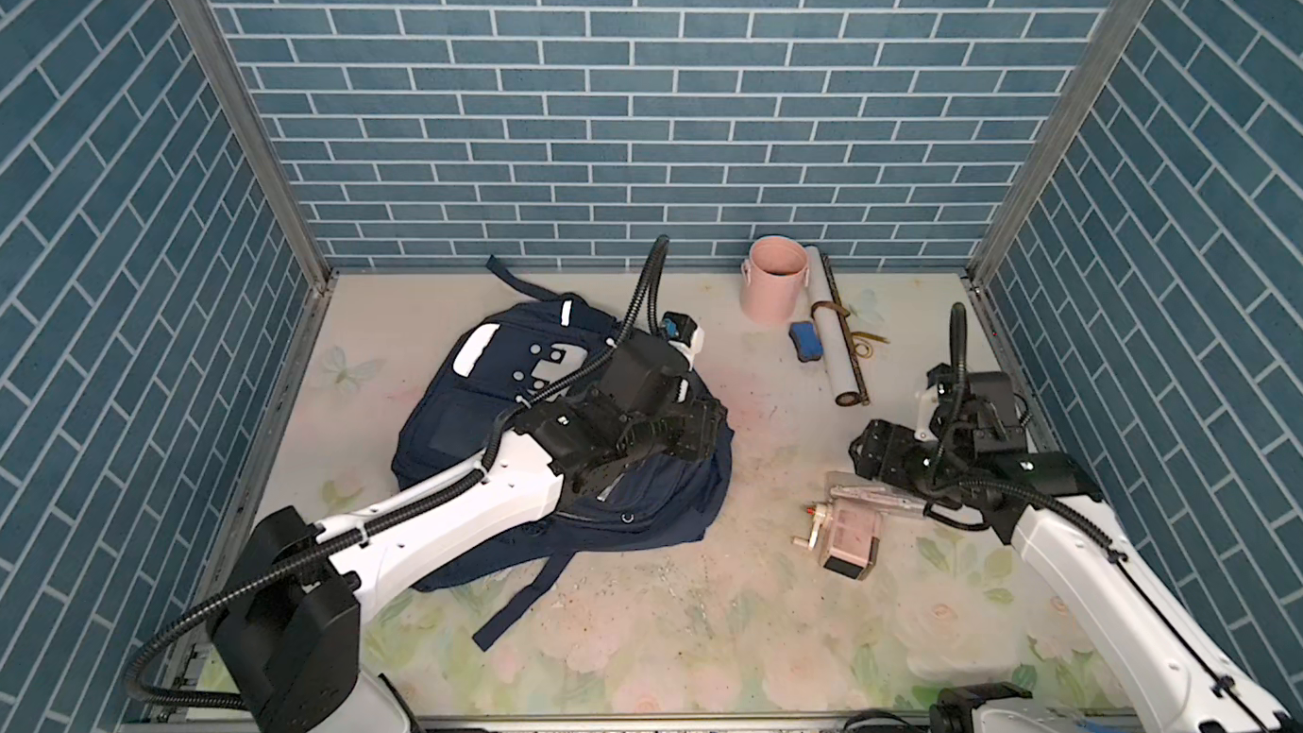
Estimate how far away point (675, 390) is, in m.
0.622
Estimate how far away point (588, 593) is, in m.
0.879
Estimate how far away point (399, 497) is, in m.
0.493
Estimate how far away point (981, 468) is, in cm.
60.0
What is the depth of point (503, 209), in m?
1.168
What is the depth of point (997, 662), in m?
0.833
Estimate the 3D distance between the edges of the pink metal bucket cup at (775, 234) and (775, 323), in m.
0.148
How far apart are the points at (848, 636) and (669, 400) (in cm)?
44.6
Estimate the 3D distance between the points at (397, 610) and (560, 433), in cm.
44.4
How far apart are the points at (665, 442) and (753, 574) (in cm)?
31.9
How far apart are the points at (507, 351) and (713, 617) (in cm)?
47.2
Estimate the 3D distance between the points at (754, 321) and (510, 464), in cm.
70.8
